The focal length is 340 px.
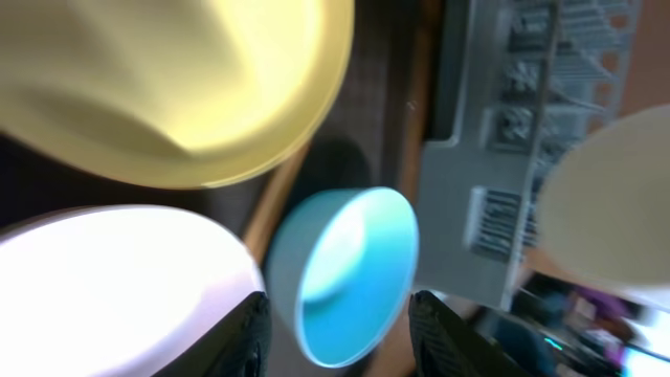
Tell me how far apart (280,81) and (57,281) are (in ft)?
0.466

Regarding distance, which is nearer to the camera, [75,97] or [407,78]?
[75,97]

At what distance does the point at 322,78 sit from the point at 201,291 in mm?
139

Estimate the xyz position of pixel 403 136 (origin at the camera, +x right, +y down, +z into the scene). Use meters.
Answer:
(0.060, -0.048, 0.310)

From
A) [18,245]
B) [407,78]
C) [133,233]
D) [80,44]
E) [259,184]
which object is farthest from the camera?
[407,78]

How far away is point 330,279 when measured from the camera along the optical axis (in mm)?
269

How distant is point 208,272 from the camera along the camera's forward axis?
17.5 centimetres

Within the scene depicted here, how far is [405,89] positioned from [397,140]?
0.045 m

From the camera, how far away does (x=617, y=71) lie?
23.48 inches

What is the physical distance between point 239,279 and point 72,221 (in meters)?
0.076

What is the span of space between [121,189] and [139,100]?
0.041 meters

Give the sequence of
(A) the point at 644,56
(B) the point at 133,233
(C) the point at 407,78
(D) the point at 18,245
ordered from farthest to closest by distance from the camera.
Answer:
(A) the point at 644,56 > (C) the point at 407,78 > (B) the point at 133,233 > (D) the point at 18,245

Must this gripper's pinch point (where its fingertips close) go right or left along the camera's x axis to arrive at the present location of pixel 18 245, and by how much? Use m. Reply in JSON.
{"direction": "left", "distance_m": 0.090}

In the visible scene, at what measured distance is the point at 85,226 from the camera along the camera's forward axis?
0.109 m

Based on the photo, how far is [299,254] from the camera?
192mm

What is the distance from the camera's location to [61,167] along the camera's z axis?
0.440 feet

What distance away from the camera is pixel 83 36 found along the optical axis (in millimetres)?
130

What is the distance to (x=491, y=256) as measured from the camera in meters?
0.308

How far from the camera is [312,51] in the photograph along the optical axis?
0.202 metres

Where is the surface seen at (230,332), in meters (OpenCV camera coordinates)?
(-0.022, 0.029, 0.069)

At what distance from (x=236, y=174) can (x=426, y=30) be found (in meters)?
0.228

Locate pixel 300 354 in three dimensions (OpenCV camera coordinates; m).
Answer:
(-0.028, 0.128, 0.262)

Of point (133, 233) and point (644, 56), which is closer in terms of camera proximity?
point (133, 233)

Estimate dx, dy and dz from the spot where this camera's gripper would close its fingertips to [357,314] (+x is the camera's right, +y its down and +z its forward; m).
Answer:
(0.016, 0.062, 0.164)

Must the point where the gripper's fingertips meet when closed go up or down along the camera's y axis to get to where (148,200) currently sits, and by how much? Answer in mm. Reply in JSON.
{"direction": "up", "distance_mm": 28}

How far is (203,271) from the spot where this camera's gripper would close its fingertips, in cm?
10.6

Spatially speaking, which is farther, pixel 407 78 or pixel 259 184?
pixel 407 78
